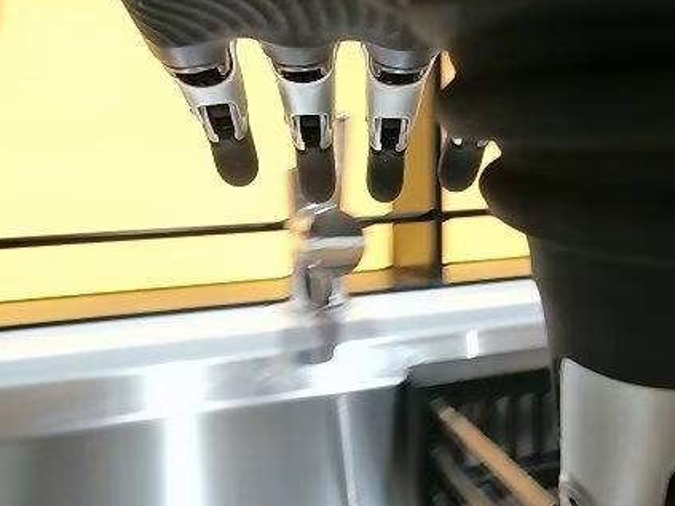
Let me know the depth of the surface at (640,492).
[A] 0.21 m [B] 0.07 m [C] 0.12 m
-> [B] 0.07 m
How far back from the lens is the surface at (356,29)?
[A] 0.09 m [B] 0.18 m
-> [A] 0.09 m
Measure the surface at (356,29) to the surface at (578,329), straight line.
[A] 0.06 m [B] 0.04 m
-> [A] 0.06 m
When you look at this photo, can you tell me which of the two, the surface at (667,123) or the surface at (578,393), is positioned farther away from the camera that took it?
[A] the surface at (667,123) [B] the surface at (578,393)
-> [B] the surface at (578,393)
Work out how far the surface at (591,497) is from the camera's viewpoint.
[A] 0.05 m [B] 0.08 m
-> [B] 0.08 m
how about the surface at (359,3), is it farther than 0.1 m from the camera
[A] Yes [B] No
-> [B] No
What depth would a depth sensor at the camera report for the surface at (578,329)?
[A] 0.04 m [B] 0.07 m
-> [B] 0.07 m
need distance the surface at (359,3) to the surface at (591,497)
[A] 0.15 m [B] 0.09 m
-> [B] 0.09 m
